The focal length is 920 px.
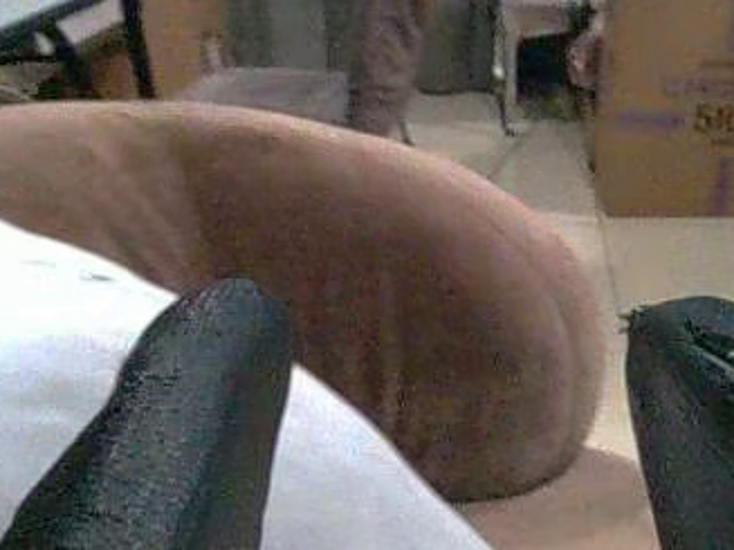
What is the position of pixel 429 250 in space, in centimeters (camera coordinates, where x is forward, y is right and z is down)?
(72.0, 4.9, -1.9)

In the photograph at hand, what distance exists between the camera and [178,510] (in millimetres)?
63

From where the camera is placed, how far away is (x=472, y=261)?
28.62 inches

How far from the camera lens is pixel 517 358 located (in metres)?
0.735

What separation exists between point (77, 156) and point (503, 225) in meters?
0.339

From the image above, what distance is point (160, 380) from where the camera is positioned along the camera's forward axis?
0.075m

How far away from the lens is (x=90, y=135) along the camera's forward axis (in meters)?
0.707

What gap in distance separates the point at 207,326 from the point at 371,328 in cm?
63.3

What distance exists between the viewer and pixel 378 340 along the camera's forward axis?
716 millimetres

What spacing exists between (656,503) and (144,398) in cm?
5.2

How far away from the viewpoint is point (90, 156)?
2.264 ft

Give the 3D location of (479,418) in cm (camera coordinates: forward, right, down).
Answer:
(74.1, 9.0, 11.6)

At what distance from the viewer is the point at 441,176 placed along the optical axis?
74.1 centimetres

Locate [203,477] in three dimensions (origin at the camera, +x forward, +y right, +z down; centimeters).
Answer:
(6.6, -1.2, 1.4)

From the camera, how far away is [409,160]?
2.442 ft
